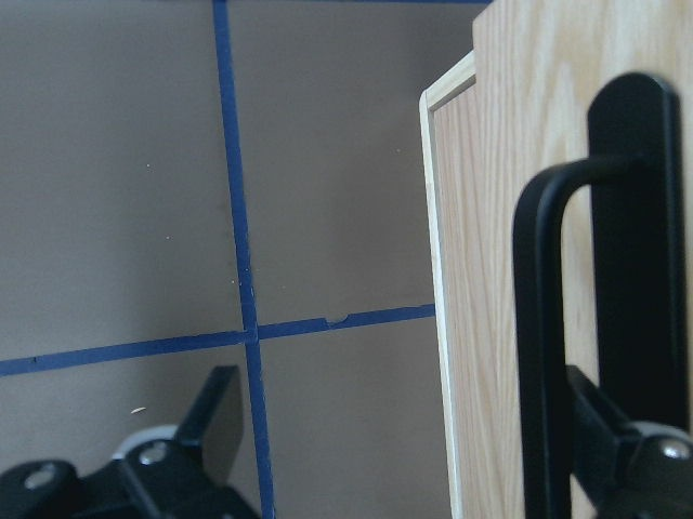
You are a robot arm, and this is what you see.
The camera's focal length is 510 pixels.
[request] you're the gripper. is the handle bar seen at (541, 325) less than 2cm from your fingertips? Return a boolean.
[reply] false
